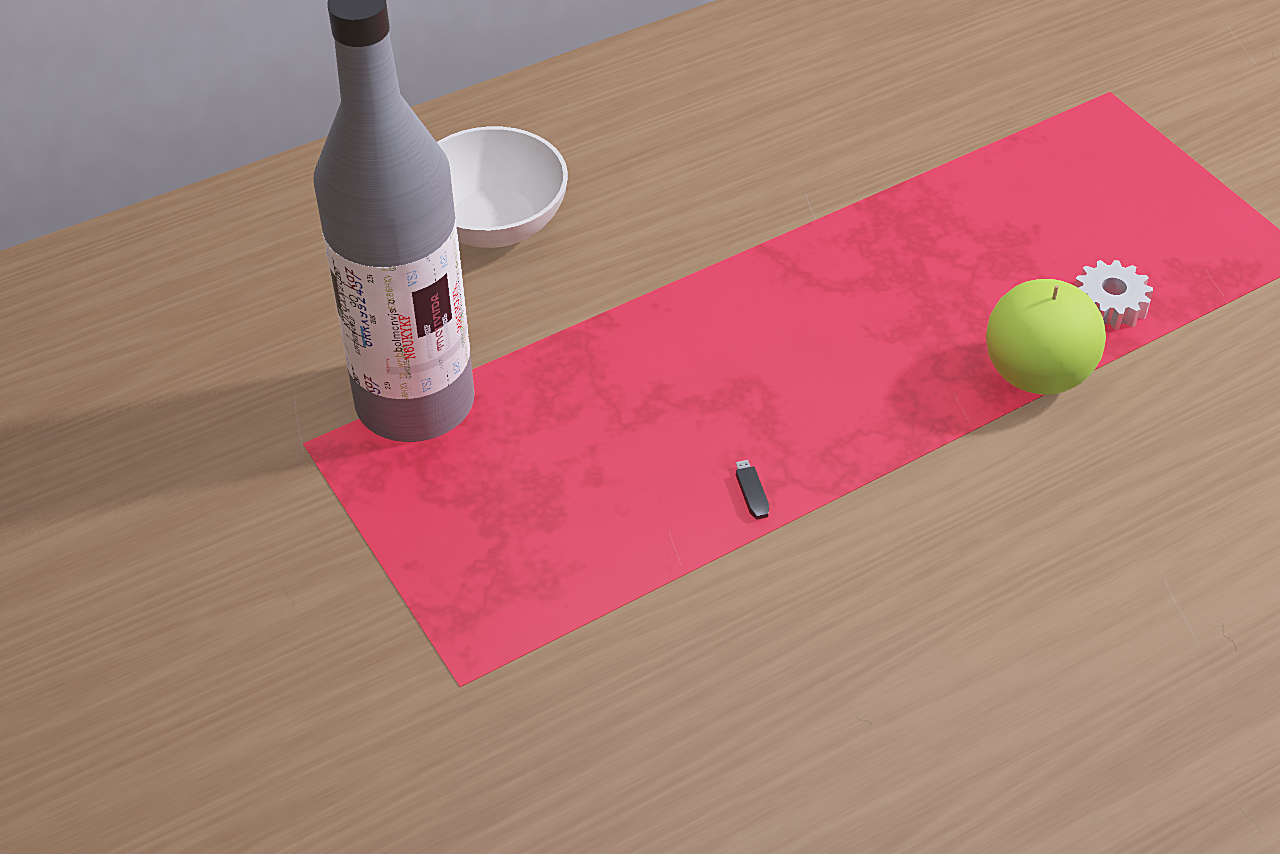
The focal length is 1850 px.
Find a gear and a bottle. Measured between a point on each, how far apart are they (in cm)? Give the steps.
Gear: pixel (1116, 292), depth: about 122.6 cm
Bottle: pixel (391, 242), depth: about 102.2 cm
Difference across the image: about 45.2 cm
Depth difference = 122.6 - 102.2 = 20.4 cm
Total distance = sqrt(difference across the image^2 + depth difference^2) = sqrt(45.2^2 + 20.4^2) = 49.6 cm
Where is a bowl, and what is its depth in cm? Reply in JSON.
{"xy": [503, 184], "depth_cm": 129.6}
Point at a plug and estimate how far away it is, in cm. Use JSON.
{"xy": [752, 490], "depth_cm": 111.3}
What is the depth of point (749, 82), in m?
1.379
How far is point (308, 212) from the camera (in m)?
1.288
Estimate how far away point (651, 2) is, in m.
1.636
